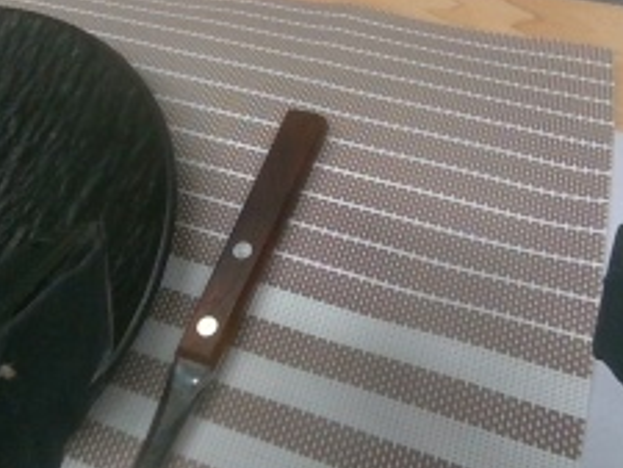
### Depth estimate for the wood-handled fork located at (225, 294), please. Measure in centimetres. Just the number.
18.2

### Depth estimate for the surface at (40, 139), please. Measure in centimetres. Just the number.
21.0

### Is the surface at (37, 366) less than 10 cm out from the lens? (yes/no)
yes

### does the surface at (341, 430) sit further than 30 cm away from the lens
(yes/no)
no

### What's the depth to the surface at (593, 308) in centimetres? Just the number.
18.3

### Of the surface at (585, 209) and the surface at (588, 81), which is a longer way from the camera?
surface at (588, 81)

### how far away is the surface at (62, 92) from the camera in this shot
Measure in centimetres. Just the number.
21.6

